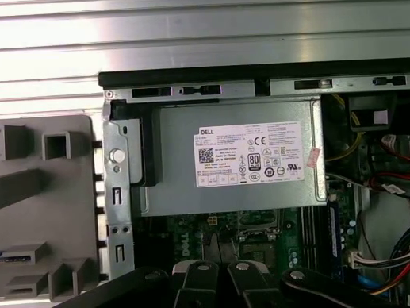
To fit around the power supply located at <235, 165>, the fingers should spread 7.8 cm.
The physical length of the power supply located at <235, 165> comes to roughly 11.1 cm.
